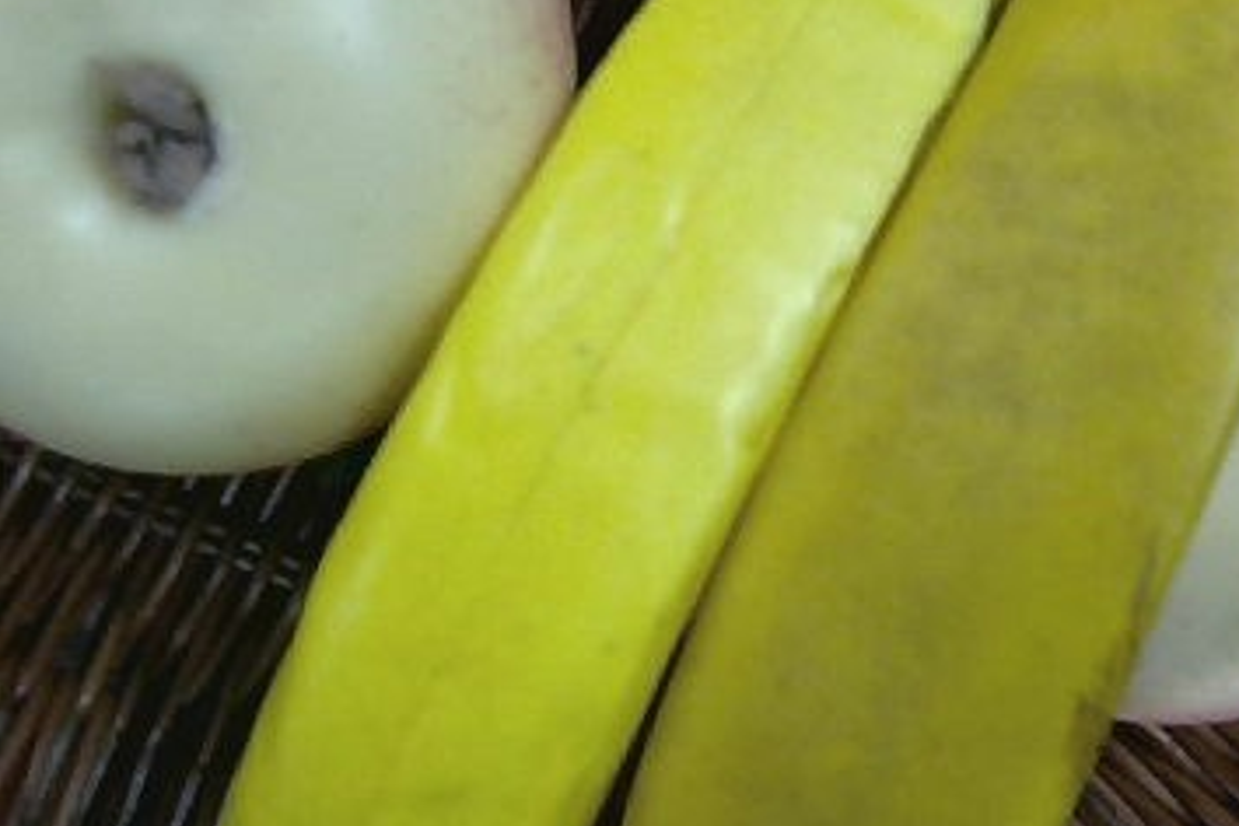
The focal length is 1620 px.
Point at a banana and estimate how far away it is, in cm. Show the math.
Location: (974, 498)
Edges: (799, 401), (1174, 558)
Size in the image = √((1174 - 799)² + (558 - 401)²) = 407 px
Actual size ≈ 3.5 cm
Depth = focal length × actual size / size in the image = 1620 × 3.5 / 407 = 13.9 cm
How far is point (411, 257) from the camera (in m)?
0.154
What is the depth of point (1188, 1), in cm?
14.7
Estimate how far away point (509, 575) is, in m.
0.146
